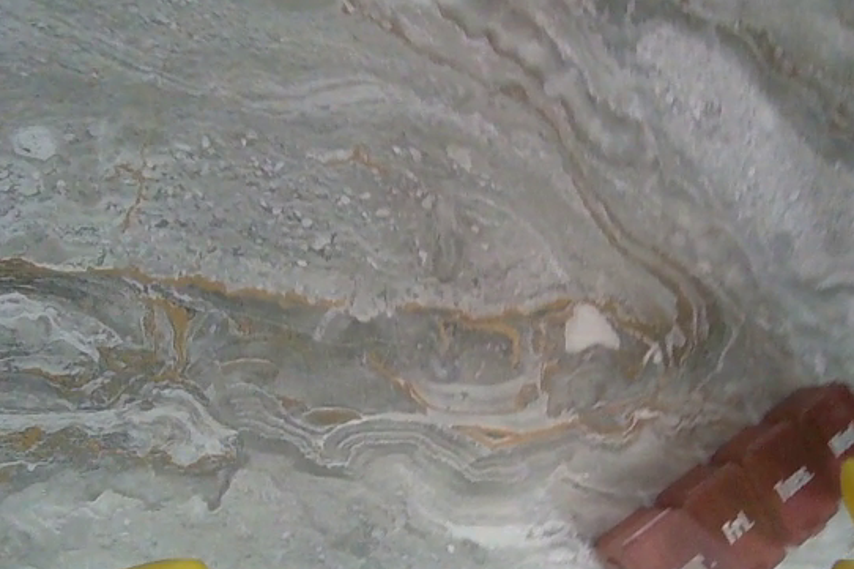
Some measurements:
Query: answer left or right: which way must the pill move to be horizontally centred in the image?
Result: left
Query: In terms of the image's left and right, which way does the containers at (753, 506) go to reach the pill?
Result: left
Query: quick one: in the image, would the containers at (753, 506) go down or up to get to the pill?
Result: up
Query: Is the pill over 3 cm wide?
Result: no
